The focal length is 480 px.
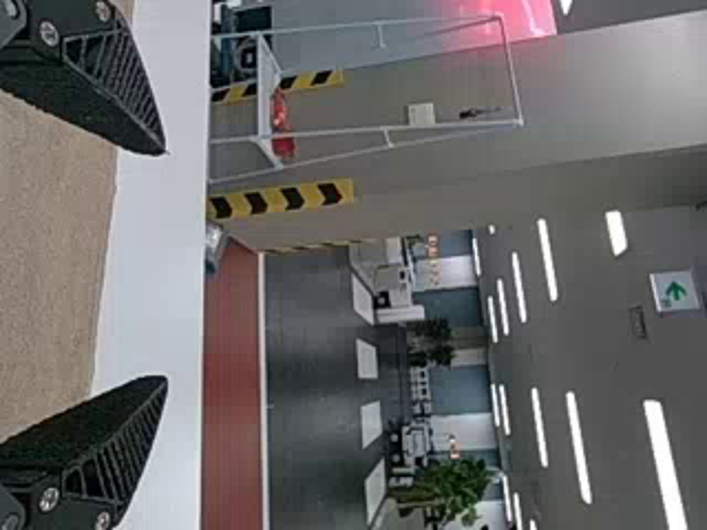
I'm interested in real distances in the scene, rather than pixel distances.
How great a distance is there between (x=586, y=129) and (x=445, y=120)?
2.074 ft

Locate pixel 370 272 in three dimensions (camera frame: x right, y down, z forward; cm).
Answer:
(29.5, 13.9, 861.5)

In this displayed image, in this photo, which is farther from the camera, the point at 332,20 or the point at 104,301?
the point at 332,20

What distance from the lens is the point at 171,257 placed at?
61.3cm

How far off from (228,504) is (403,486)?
6.489 meters

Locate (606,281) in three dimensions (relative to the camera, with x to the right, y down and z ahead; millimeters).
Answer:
(2307, 152, 4364)

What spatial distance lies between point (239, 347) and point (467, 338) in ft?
27.210

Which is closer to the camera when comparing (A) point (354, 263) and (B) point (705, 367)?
(B) point (705, 367)

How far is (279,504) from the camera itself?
10.773ft

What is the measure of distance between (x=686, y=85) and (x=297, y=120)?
179.6 centimetres

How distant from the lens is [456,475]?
341.23 inches

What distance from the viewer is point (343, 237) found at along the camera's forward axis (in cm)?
294.6

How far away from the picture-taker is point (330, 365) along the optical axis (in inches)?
202.38

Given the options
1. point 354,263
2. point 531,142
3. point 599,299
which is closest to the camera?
point 531,142

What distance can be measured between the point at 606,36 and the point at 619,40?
63 millimetres

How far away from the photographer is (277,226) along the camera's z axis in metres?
2.666

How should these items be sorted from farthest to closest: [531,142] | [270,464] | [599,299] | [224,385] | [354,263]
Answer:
[354,263], [599,299], [270,464], [224,385], [531,142]

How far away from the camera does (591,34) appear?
7.419 feet

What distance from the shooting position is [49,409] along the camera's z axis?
38.0 centimetres

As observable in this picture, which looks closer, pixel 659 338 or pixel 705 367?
pixel 705 367

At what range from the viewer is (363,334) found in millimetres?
7421

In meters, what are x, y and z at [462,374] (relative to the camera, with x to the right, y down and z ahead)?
(2.376, 2.380, 10.443)

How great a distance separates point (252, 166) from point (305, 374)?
93.16 inches
